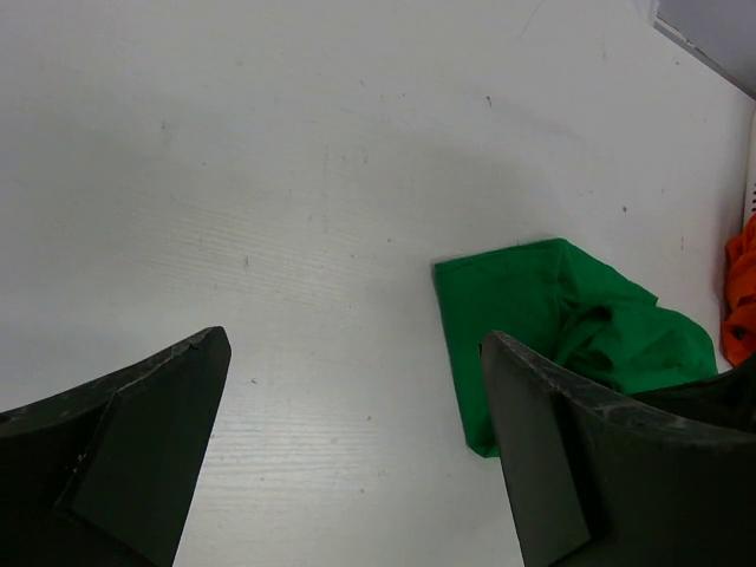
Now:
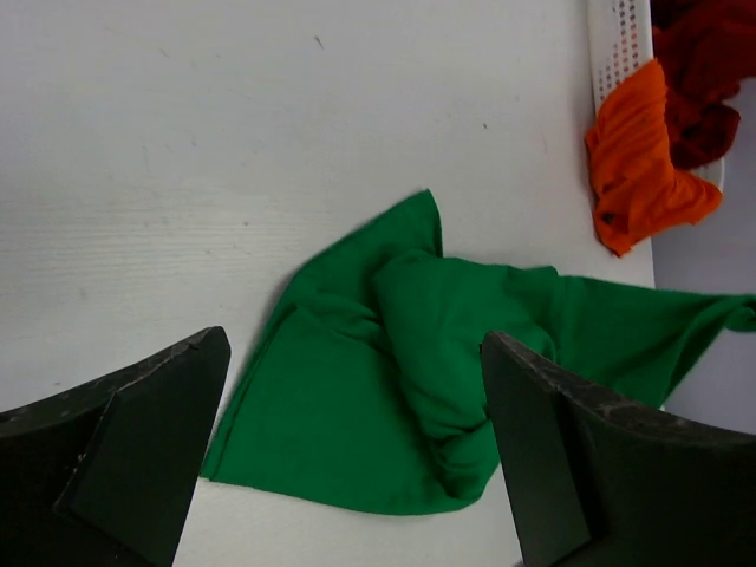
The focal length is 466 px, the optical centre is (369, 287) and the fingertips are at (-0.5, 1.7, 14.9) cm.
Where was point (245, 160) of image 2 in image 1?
[403, 186]
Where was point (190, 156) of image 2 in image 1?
[360, 173]
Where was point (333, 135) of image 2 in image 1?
[483, 183]
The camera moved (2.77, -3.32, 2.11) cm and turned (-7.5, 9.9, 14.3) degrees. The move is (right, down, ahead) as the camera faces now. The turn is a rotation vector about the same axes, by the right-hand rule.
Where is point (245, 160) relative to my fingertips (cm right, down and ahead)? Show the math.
Same point in image 1: (403, 186)
Lens distortion: small
With the camera's turn undone = (403, 186) rotated by (7.5, -9.9, -14.3) degrees = (288, 124)
Shift in x = 288 − 245 = 43 px
Pixels from centre = 288 − 369 = -81 px
Depth = (focal length × move right − pixels from centre × move ahead) / shift = (466 × 2.77 − (-81) × 2.11) / 43 = (1290.82 − (-170.91)) / 43 = 1461.73 / 43 = 34.0 cm
Right of the camera = (x − centre x) × depth / focal length = (245 − 369) × 34.0 / 466 = -9.0 cm
Down from the camera = (y − centre y) × depth / focal length = (160 − 287) × 34.0 / 466 = -9.3 cm
Offset = (right, down, depth) − fingertips = (-9.0, -9.3, 34.0) − (-0.5, 1.7, 14.9) = (-8.5, -11.0, 19.1) cm
Would closing now pinch that exact spot? no
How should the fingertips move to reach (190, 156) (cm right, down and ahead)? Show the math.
Same point in image 1: (360, 173)
Lens distortion: small
With the camera's turn undone = (360, 173) rotated by (7.5, -9.9, -14.3) degrees = (239, 119)
Shift in x = 239 − 190 = 49 px
Pixels from centre = 239 − 369 = -130 px
Depth = (focal length × move right − pixels from centre × move ahead) / shift = (466 × 2.77 − (-130) × 2.11) / 49 = (1290.82 − (-274.3)) / 49 = 1565.12 / 49 = 31.9 cm
Right of the camera ≈ -12.3 cm
Down from the camera ≈ -9.1 cm
Offset = (right, down, depth) − fingertips = (-12.3, -9.1, 31.9) − (-0.5, 1.7, 14.9) = (-11.8, -10.8, 17.0) cm
Would closing now pinch that exact spot? no
